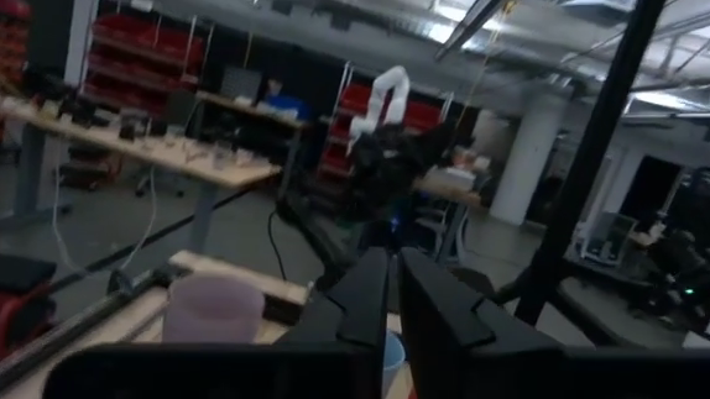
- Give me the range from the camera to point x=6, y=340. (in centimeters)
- roughly 149.0 cm
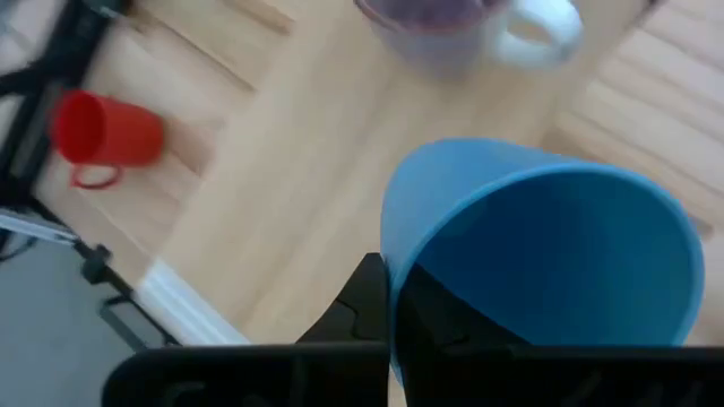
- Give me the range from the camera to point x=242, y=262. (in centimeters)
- roughly 30.0 cm
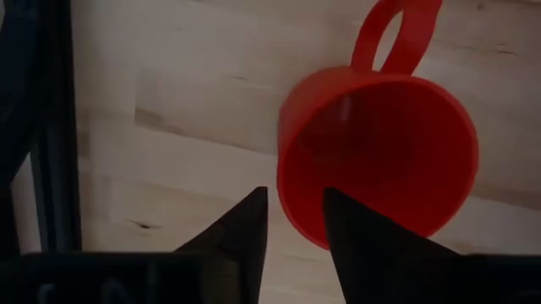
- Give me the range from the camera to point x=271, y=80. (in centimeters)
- roughly 19.3 cm
